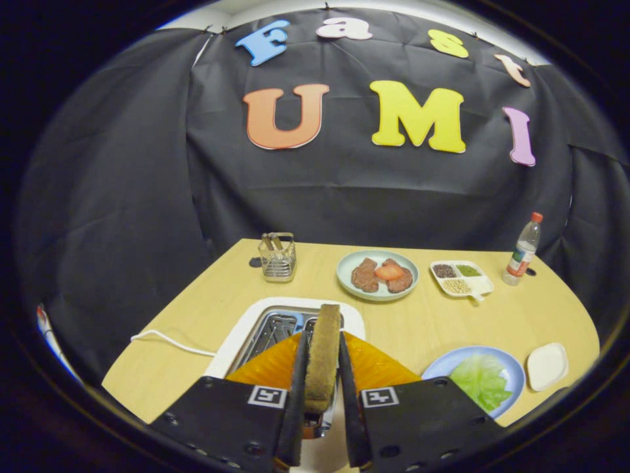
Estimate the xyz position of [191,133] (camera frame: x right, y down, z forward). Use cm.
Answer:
(-51.2, -47.9, 64.8)

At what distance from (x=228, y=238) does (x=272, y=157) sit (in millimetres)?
415

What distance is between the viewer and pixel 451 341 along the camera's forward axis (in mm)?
273

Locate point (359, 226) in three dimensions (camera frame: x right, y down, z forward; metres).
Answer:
(0.158, -0.039, 0.745)

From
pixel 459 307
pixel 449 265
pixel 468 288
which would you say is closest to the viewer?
pixel 459 307

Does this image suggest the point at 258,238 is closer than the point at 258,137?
No

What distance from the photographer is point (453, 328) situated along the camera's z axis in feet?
0.999

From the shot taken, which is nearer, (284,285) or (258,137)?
(284,285)

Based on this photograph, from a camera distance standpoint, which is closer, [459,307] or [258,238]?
[459,307]

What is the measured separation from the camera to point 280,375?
81mm

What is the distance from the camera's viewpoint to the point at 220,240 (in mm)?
841

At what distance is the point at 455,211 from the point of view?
65.7 cm

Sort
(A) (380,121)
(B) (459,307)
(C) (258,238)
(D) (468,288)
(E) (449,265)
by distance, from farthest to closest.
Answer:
(C) (258,238)
(A) (380,121)
(E) (449,265)
(D) (468,288)
(B) (459,307)

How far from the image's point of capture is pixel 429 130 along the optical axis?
57.3 cm

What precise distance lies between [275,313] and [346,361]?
113 millimetres

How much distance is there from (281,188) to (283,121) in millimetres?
286

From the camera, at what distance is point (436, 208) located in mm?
670

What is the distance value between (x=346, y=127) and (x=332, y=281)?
22.40 inches

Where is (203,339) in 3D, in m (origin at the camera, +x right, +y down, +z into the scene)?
(-0.207, 0.211, 0.298)

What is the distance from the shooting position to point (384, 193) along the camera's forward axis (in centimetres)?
68.7

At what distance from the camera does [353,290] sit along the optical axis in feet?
1.401

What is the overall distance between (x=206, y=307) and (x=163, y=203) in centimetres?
50.6

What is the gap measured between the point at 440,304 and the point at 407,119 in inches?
26.45
